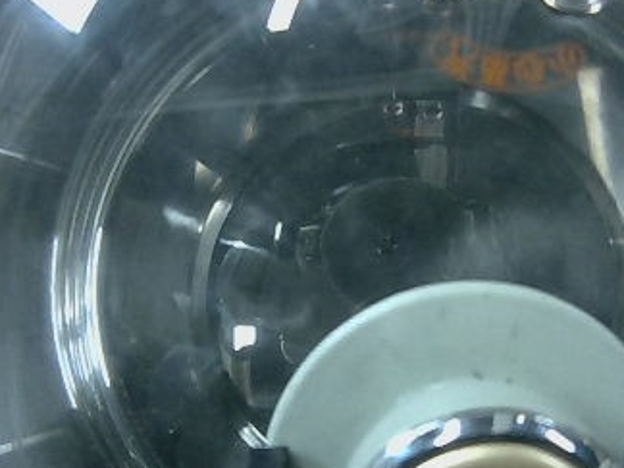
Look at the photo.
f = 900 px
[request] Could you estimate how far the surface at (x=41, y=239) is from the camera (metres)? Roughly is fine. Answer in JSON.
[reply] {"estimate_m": 0.21}
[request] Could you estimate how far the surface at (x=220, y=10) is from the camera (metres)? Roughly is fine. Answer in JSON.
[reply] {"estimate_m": 0.19}
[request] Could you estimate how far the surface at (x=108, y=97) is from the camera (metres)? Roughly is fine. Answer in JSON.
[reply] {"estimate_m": 0.20}
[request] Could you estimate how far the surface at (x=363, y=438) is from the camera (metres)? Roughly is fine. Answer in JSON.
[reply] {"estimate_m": 0.14}
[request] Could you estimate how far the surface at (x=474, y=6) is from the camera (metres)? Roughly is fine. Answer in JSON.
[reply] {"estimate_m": 0.20}
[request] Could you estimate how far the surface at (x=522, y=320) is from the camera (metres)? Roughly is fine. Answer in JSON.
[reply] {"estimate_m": 0.14}
